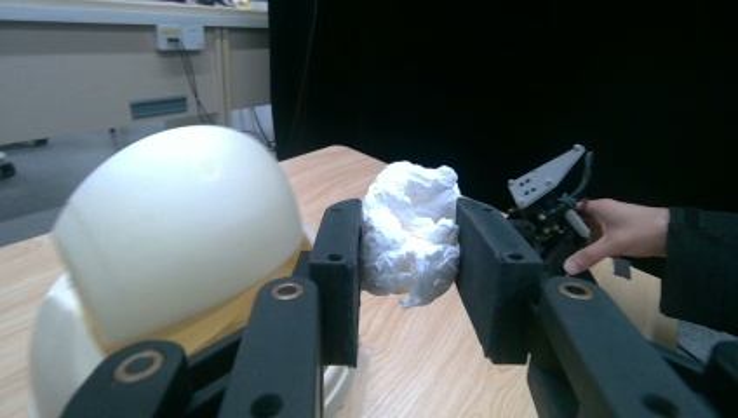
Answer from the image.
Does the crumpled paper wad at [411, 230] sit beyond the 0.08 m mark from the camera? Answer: Yes
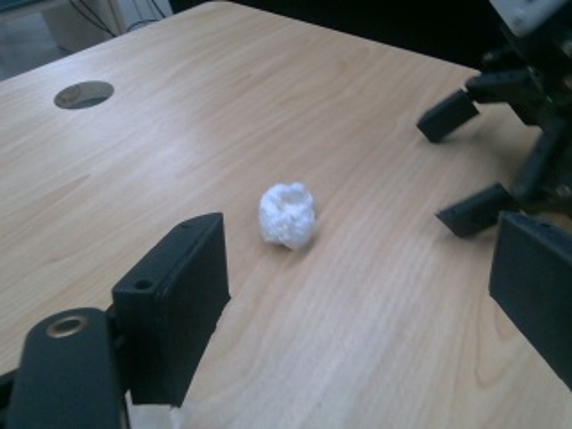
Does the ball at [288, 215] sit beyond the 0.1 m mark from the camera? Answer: Yes
